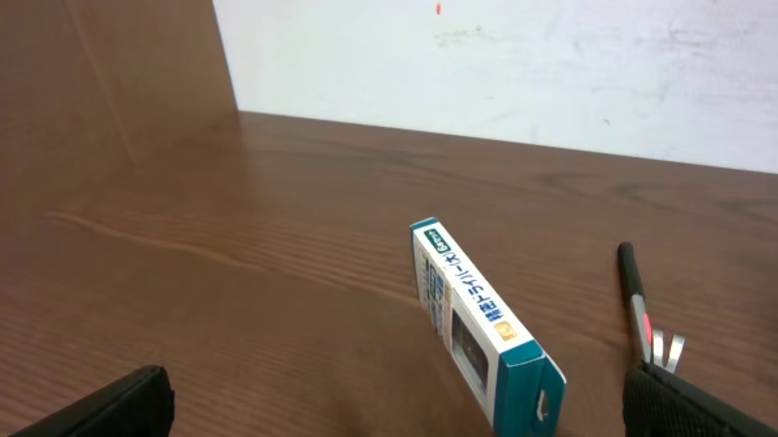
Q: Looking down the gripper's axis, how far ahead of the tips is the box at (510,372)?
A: 0.085 m
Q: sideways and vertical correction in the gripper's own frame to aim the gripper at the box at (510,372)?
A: Right: 0.048 m, down: 0.078 m
